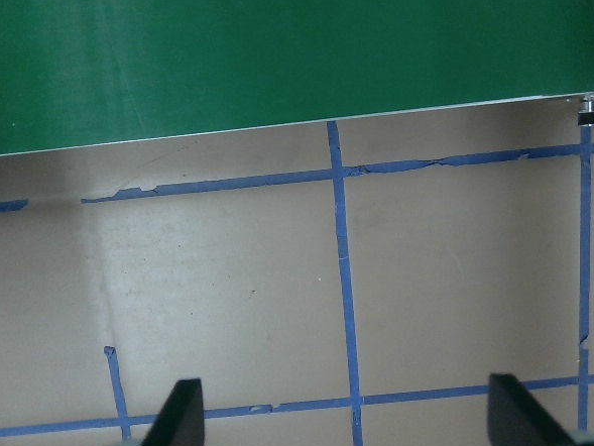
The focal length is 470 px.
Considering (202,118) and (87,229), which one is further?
(87,229)

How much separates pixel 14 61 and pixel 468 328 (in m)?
0.48

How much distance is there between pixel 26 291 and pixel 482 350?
1.556 feet

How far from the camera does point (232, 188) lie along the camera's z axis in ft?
1.50

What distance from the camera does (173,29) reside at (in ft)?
1.20

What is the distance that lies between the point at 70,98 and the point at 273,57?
16.7 cm

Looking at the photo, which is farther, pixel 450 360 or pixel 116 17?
pixel 450 360

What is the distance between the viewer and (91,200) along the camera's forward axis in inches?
18.32

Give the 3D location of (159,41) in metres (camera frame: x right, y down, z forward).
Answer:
(-0.108, -0.142, 0.367)

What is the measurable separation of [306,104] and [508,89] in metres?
0.16

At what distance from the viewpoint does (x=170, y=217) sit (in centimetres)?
46.6

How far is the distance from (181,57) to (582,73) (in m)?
0.32

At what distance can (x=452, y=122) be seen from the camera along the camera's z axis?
440mm

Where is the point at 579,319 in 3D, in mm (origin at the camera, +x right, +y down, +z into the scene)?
(291, 99, 474)

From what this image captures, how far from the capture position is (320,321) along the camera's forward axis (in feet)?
1.58

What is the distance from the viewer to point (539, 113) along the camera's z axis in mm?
436

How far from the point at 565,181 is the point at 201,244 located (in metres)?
0.36

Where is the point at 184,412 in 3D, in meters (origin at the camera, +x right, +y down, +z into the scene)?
(-0.030, 0.051, 0.127)

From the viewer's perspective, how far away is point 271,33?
363 mm

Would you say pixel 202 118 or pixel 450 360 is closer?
pixel 202 118

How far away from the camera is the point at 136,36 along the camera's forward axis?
36.7cm
